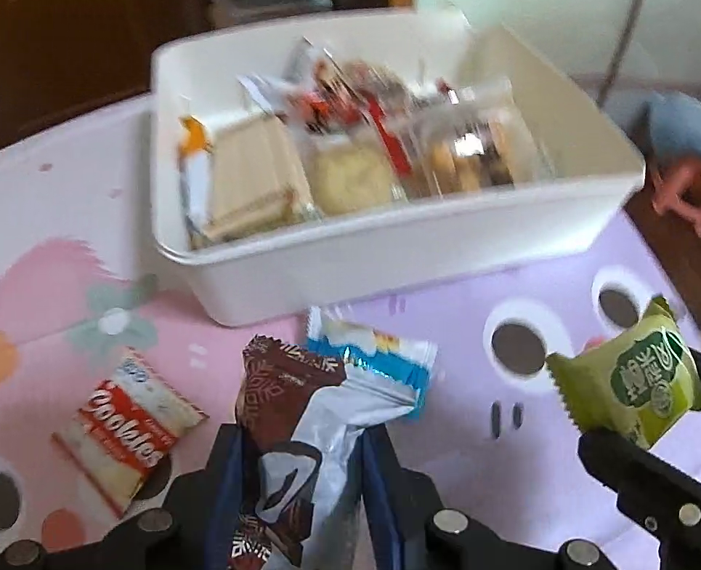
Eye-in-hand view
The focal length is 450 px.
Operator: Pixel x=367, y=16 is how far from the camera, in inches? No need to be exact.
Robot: 14in.
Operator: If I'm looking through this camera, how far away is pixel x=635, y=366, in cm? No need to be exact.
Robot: 12cm.
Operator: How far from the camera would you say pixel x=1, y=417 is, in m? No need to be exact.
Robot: 0.23m.
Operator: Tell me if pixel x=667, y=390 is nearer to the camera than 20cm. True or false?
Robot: True.
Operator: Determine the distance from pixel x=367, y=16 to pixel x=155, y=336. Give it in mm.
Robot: 323mm.
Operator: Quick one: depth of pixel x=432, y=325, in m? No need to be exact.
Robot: 0.28m.
